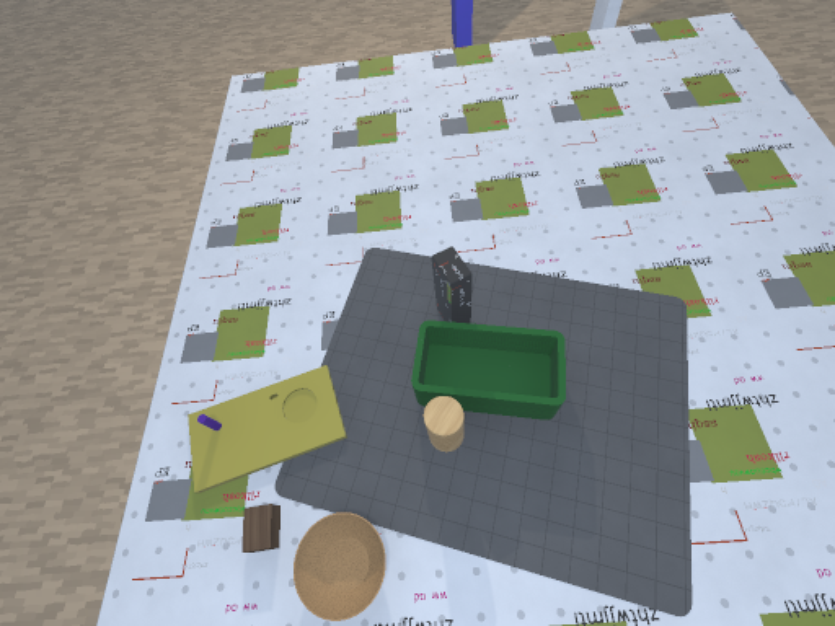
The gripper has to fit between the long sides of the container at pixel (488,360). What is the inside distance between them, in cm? around 6.4 cm
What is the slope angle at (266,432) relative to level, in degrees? around 0°
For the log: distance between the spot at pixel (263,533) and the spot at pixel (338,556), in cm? around 7.2 cm
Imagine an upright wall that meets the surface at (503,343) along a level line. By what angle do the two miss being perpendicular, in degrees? around 88°
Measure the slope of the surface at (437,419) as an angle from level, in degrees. around 1°
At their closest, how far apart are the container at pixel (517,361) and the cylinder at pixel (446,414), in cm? around 0.8 cm
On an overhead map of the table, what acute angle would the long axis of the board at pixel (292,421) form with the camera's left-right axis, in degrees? around 19°
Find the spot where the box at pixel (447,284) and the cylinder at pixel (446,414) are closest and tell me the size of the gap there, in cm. around 9.7 cm
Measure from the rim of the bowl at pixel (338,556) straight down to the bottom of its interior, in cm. around 2.5 cm
